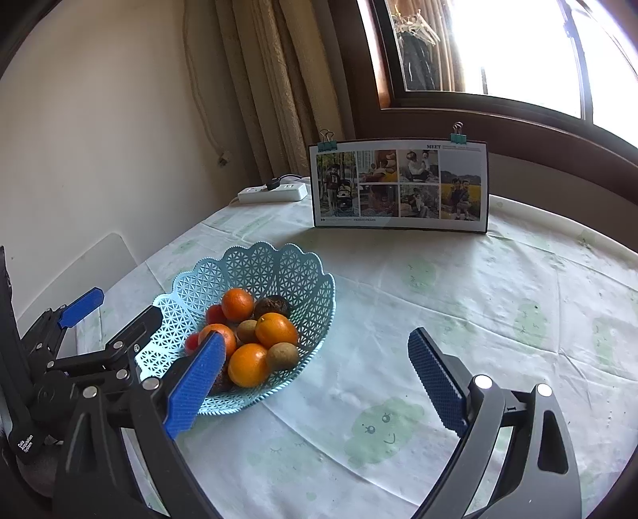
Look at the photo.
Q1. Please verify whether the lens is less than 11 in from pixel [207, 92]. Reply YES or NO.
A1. NO

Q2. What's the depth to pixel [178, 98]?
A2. That's 617 mm.

